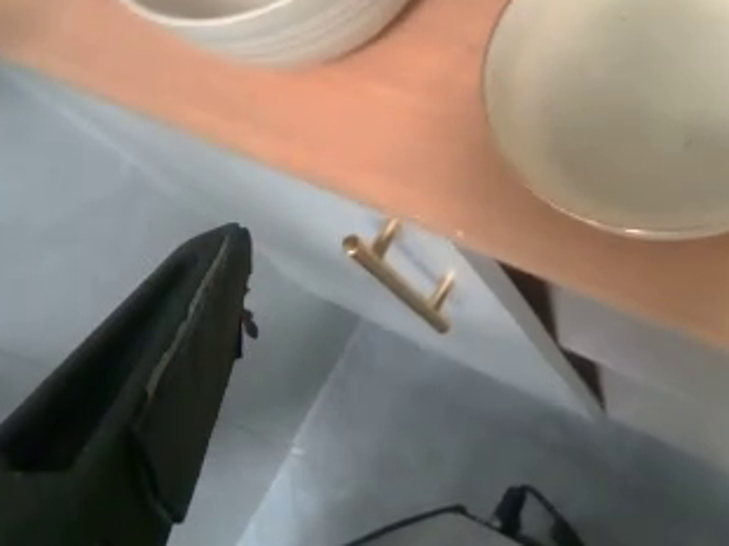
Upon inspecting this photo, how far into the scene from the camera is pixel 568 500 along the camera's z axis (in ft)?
3.111

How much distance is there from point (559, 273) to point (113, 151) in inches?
22.22

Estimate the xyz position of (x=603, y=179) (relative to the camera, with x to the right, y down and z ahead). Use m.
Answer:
(0.090, -0.035, 0.276)

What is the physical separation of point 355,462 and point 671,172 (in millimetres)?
893

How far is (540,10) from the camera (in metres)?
0.304

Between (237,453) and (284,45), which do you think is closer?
(284,45)

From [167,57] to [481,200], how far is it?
0.644 ft

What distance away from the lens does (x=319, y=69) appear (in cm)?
36.2

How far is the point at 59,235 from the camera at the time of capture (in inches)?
28.21

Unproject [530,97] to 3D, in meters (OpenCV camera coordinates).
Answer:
(0.066, -0.070, 0.297)

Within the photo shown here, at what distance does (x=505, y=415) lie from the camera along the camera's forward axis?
1.015 metres

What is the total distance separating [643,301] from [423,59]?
0.500ft

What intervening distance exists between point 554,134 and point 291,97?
13.0 cm

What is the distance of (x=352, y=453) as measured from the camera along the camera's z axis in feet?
3.626

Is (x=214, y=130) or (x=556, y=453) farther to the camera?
(x=556, y=453)

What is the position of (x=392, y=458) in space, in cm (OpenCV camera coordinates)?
(4.3, 25.7, 107.5)

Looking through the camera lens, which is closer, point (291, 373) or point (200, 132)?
point (200, 132)

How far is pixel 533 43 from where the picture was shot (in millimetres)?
303

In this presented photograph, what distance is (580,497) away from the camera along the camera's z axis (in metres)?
0.942

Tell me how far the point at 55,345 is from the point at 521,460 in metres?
0.564

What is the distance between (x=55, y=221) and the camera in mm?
707
